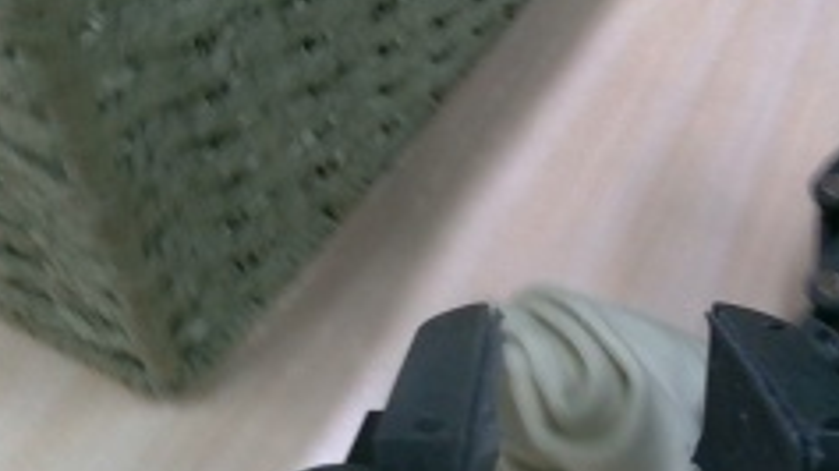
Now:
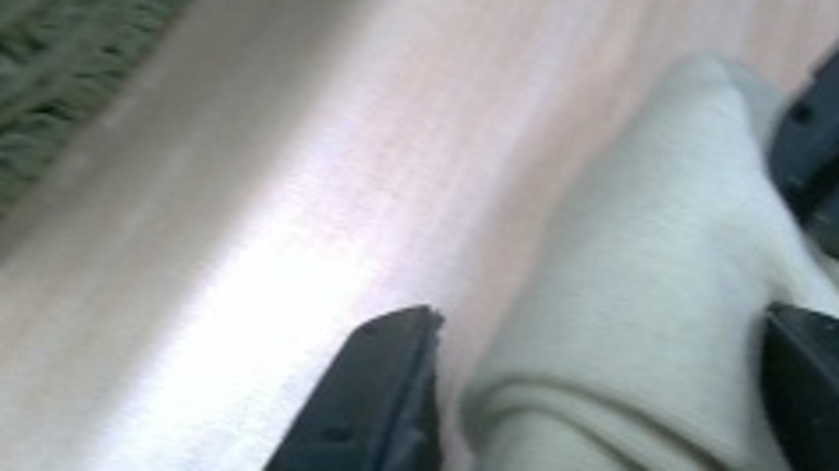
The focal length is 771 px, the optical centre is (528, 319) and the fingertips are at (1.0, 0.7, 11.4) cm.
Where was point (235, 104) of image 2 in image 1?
[363, 296]
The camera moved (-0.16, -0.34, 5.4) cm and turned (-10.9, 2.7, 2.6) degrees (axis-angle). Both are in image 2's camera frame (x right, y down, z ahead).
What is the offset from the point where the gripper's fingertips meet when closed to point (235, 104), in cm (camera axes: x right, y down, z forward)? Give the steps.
Same point in image 1: (363, 296)
Lens distortion: small
With the camera's turn undone = (363, 296) rotated by (10.9, -2.7, -2.6) degrees = (316, 154)
Disparity in x = 316 - 235 = 81 px
Pixels from centre = 316 - 528 = -212 px
Depth = (focal length · move right - pixels from centre · move ahead) / disparity = (771 · (-0.16) - (-212) · 5.4) / 81 = (-123.36 - (-1144.8)) / 81 = 1021.44 / 81 = 12.6 cm
Right of the camera = (x - centre x) · depth / focal length = (235 - 528) · 12.6 / 771 = -4.8 cm
Down from the camera = (y - centre y) · depth / focal length = (104 - 319) · 12.6 / 771 = -3.5 cm
Offset = (right, down, depth) - fingertips = (-4.8, -3.5, 12.6) - (1.0, 0.7, 11.4) = (-5.8, -4.2, 1.2) cm
Is that point where the fingertips would close? no
